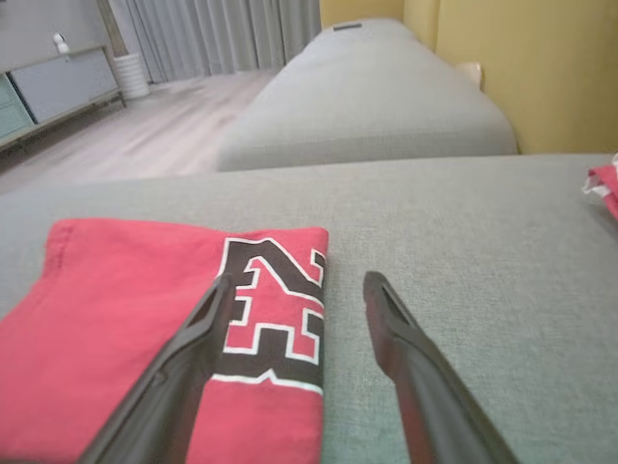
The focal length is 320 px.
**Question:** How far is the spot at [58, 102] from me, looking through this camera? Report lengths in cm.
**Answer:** In camera coordinates, the spot at [58, 102] has a depth of 215.1 cm.

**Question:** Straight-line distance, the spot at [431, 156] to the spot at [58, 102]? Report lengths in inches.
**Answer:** A straight line from the spot at [431, 156] to the spot at [58, 102] would be 103.8 in long.

